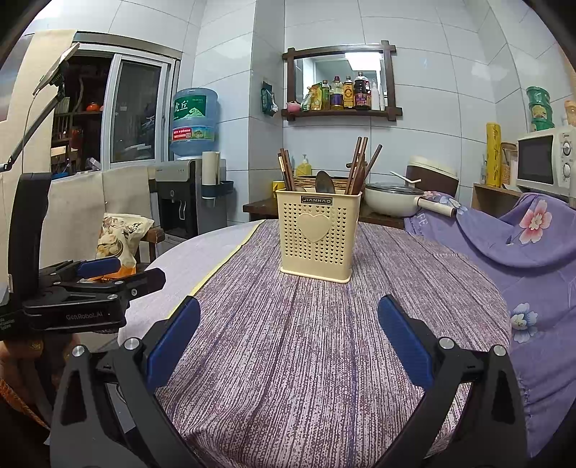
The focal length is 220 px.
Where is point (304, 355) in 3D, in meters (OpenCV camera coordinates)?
(0.019, 0.137, 0.219)

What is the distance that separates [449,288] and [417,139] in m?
1.109

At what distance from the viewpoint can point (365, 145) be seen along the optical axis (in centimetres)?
38.3

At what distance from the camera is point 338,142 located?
129.6 centimetres

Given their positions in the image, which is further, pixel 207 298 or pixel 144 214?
pixel 144 214

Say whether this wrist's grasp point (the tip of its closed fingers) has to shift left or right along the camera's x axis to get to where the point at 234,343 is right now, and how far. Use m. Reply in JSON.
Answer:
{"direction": "left", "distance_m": 0.064}

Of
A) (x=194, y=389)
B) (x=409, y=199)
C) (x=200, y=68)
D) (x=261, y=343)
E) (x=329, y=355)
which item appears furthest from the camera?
(x=200, y=68)

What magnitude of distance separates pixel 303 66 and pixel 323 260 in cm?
149.6

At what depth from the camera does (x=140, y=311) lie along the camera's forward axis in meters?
0.270

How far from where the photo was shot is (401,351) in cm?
8.0

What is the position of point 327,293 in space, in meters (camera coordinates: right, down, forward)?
(0.064, 0.099, 0.349)

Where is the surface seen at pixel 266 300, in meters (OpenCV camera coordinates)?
(-0.033, 0.105, 0.330)

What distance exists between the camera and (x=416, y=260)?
0.455 metres

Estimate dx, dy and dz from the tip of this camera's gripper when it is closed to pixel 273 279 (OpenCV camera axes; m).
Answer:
(-0.026, 0.049, 0.266)

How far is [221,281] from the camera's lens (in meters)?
0.383

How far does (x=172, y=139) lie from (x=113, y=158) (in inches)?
14.37

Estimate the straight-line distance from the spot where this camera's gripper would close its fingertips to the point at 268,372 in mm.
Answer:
128

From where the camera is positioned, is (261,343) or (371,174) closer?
(261,343)

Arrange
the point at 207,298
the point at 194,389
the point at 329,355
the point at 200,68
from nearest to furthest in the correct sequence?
the point at 194,389, the point at 329,355, the point at 207,298, the point at 200,68

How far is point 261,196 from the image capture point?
1.310 m

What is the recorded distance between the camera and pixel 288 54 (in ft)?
3.948

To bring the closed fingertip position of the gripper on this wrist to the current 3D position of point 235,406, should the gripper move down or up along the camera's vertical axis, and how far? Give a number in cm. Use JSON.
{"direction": "down", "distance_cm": 12.1}

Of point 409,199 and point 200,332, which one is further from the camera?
point 409,199

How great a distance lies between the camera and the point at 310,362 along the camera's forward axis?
0.686 feet

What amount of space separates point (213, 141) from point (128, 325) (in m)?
1.113

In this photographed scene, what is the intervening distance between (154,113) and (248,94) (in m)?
0.615

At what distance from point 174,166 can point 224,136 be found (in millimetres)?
349
